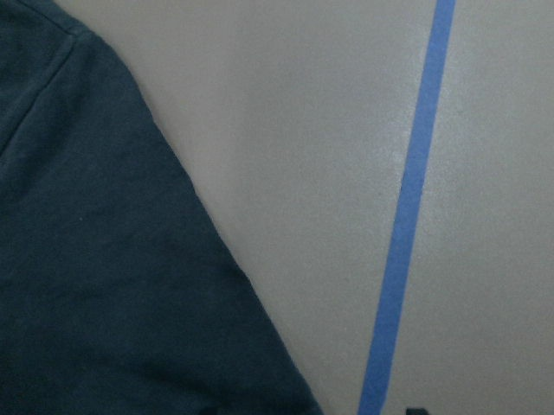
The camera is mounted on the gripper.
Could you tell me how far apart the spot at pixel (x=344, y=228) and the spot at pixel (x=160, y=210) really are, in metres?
0.089 metres
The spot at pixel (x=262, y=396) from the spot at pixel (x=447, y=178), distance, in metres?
0.129 metres
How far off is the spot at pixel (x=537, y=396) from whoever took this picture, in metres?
0.159 metres
